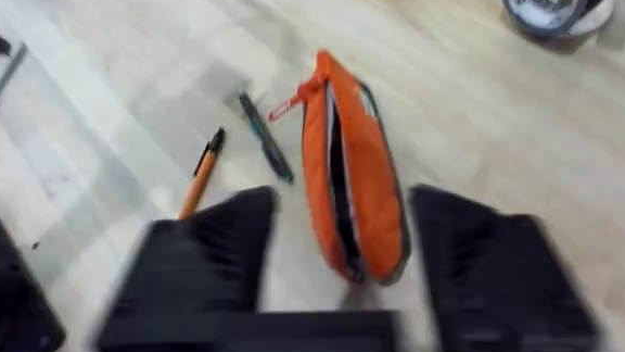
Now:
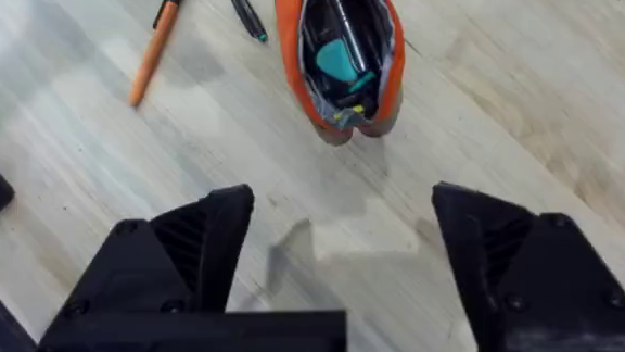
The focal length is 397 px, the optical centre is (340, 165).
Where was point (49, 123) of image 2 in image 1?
[101, 268]
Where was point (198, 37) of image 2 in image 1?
[232, 181]
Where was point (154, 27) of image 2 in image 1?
[195, 175]
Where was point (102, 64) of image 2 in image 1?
[150, 211]
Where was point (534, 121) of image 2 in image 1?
[579, 249]
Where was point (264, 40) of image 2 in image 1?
[290, 181]
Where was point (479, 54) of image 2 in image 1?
[506, 180]
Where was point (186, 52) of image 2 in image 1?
[221, 196]
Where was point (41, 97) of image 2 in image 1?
[98, 243]
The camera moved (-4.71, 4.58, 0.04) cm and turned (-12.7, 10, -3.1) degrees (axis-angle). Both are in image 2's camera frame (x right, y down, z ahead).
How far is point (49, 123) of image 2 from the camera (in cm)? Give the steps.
Same point in image 1: (101, 268)
Lens distortion: small
Corrected for the turn = (101, 268) rotated by (12.7, -10, 3.1) degrees = (1, 169)
Disparity in x = 1 − 49 = -48 px
Pixels from centre = 1 − 340 = -339 px
Depth = (focal length × move right − pixels from centre × move ahead) ÷ disparity = (397 × (-4.71) − (-339) × 0.04) ÷ (-48) = (-1869.87 − (-13.56)) ÷ (-48) = -1856.31 ÷ (-48) = 38.7 cm
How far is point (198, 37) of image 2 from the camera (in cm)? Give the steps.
Same point in image 1: (232, 181)
Lens distortion: small
Corrected for the turn = (232, 181) rotated by (12.7, -10, 3.1) degrees = (152, 82)
Disparity in x = 152 − 198 = -46 px
Pixels from centre = 152 − 340 = -188 px
Depth = (focal length × move right − pixels from centre × move ahead) ÷ disparity = (397 × (-4.71) − (-188) × 0.04) ÷ (-46) = (-1869.87 − (-7.52)) ÷ (-46) = -1862.35 ÷ (-46) = 40.5 cm
